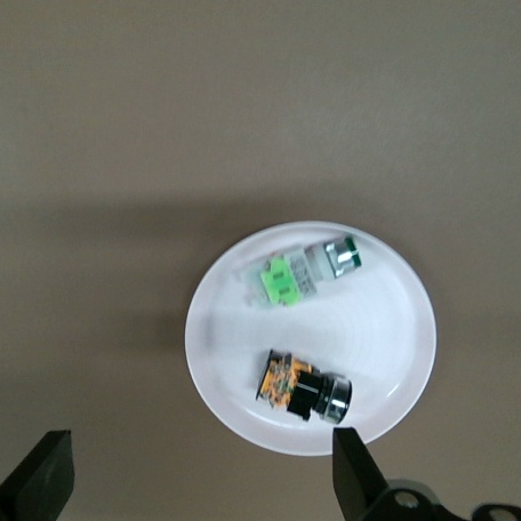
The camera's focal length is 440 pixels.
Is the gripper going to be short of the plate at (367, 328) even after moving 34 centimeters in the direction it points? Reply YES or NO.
NO.
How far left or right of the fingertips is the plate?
Right 11.6 centimeters.
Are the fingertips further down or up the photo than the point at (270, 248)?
Down.
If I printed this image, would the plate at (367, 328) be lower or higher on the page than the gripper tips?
Higher.
